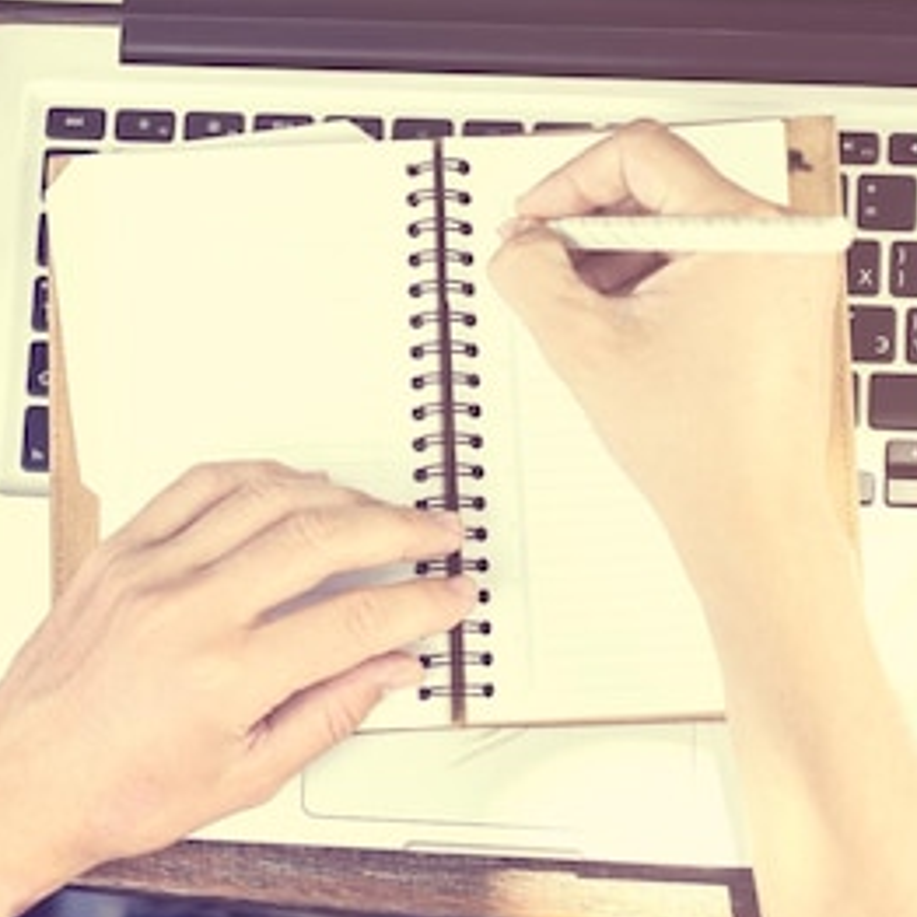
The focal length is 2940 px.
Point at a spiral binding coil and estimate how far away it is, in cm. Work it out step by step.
Pixel: (449, 407)
Opposite edges: (435, 141), (463, 701)
Size in the image = √((463 − 435)² + (701 − 141)²) = 561 px
Actual size ≈ 15.0 cm
Depth = focal length × actual size ÷ size in the image = 2940 × 15.0 ÷ 561 = 78.6 cm
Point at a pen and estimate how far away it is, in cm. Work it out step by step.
Pixel: (705, 232)
Opposite edges: (544, 222), (852, 236)
Size in the image = √((852 − 544)² + (236 − 222)²) = 308 px
Actual size ≈ 7.4 cm
Depth = focal length × actual size ÷ size in the image = 2940 × 7.4 ÷ 308 = 70.6 cm
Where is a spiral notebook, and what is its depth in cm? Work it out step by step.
Pixel: (386, 393)
Opposite edges: (57, 183), (715, 666)
Size in the image = √((715 − 57)² + (666 − 183)²) = 816 px
Actual size ≈ 21.9 cm
Depth = focal length × actual size ÷ size in the image = 2940 × 21.9 ÷ 816 = 78.9 cm
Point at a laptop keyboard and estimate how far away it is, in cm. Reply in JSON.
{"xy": [894, 288], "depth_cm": 79.4}
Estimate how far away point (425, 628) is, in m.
0.76
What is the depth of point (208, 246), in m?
0.79
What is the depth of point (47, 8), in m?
0.83
